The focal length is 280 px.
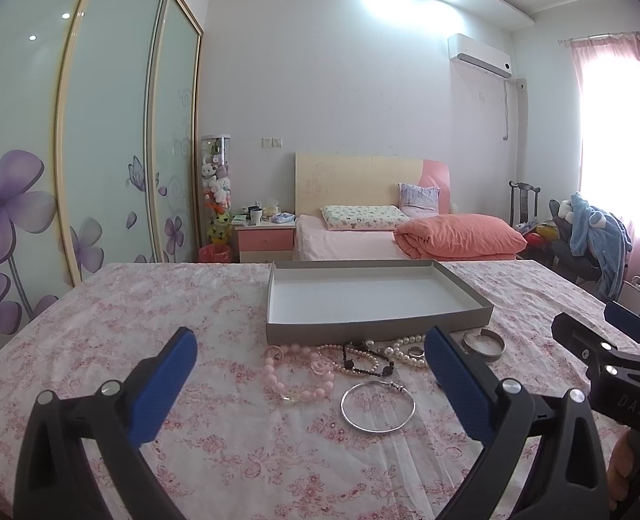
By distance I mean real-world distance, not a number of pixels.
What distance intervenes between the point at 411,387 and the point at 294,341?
5.66 inches

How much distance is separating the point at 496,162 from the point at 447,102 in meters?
0.88

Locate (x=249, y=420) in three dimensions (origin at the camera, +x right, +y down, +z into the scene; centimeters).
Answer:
(-6.1, 14.4, 21.0)

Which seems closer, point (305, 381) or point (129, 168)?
point (305, 381)

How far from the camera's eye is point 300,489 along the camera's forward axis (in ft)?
0.49

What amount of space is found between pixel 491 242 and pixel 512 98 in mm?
2432

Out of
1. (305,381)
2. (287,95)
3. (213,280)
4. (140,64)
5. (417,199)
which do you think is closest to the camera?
(305,381)

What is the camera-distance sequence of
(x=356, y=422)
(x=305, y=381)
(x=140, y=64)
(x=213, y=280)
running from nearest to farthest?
(x=356, y=422), (x=305, y=381), (x=213, y=280), (x=140, y=64)

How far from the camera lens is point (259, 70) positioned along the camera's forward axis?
1.90m

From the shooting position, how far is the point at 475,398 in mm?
66

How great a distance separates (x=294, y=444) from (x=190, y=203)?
223.3 cm

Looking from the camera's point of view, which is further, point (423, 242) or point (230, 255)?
point (230, 255)

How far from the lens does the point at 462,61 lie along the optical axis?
202.3 centimetres

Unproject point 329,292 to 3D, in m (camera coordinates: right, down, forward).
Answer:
(0.016, 0.053, 0.450)

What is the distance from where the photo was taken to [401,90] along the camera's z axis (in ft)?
6.90

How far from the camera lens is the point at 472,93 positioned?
2.16 metres

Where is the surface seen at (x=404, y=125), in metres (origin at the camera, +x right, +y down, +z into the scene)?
(0.782, -1.221, 2.224)

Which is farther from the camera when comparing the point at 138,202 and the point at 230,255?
the point at 230,255

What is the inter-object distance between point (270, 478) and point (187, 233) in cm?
214.7

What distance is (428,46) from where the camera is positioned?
1955 millimetres

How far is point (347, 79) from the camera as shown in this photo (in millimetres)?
2026

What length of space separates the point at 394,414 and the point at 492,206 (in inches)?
123.43

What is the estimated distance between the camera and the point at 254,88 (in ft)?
6.42
